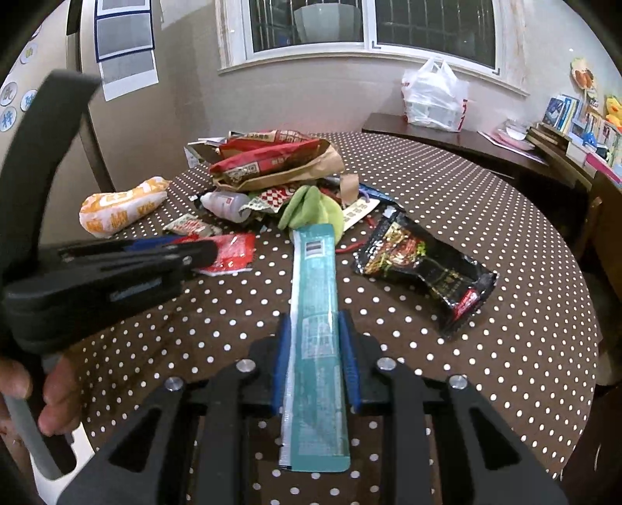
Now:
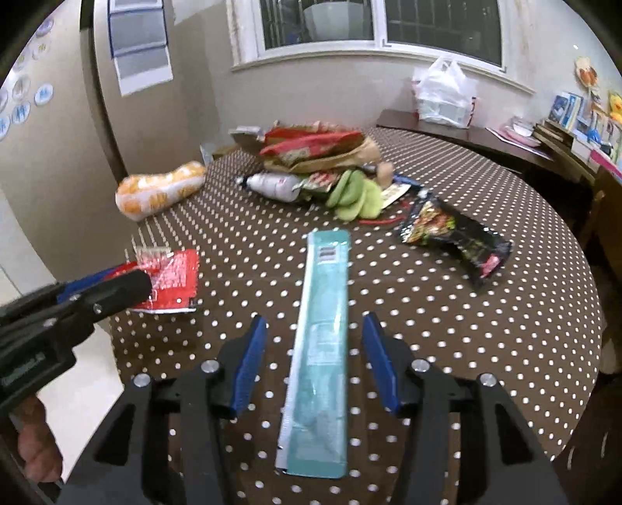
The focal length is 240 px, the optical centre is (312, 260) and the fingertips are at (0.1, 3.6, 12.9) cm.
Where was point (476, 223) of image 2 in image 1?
[452, 251]
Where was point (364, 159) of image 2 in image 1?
[325, 172]
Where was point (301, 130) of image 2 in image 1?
[257, 140]
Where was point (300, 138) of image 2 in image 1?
[254, 149]
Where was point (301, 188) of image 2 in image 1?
[250, 208]
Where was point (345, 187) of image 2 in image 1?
[297, 207]
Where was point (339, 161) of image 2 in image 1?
[294, 175]
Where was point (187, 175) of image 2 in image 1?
[147, 191]
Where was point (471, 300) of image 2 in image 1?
[440, 346]
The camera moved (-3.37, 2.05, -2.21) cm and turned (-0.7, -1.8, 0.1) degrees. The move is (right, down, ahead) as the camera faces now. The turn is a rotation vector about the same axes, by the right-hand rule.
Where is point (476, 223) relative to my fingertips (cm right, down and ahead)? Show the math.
Match in image 1: (452, 251)
Lens distortion: too large to triangulate
Depth by eye ≈ 15.4 cm
Right of the camera ≈ 12.7 cm
Down from the camera ≈ -2.9 cm
From the fingertips = (right, down, depth) − fingertips = (12.7, -2.9, 15.4) − (0.1, 3.6, 12.9) = (12.6, -6.5, 2.5) cm
If I closed now, would that point be between the fingertips? no
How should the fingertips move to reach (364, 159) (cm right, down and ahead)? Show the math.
Match in image 1: (325, 172)
Lens distortion: too large to triangulate
Depth by eye ≈ 21.1 cm
Right of the camera ≈ 5.0 cm
Down from the camera ≈ -9.6 cm
From the fingertips = (right, down, depth) − fingertips = (5.0, -9.6, 21.1) − (0.1, 3.6, 12.9) = (4.9, -13.2, 8.2) cm
If I closed now, would that point be between the fingertips? no
